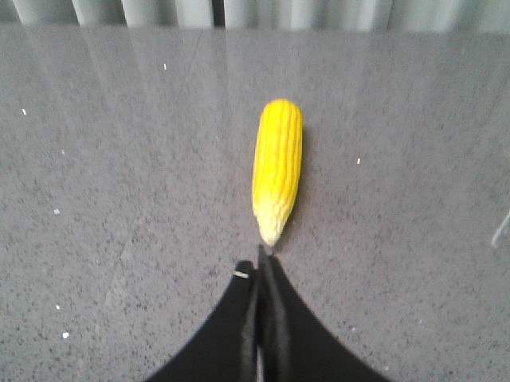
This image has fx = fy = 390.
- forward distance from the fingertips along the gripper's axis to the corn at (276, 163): 0.259 m
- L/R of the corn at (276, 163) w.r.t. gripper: right
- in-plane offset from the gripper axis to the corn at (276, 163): 0.018 m to the right, then 0.044 m down
